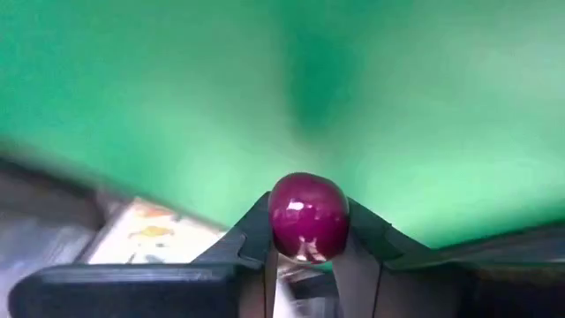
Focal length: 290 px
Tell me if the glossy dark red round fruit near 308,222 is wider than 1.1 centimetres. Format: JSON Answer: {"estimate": true}
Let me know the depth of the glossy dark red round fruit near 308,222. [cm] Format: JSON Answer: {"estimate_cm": 7.8}
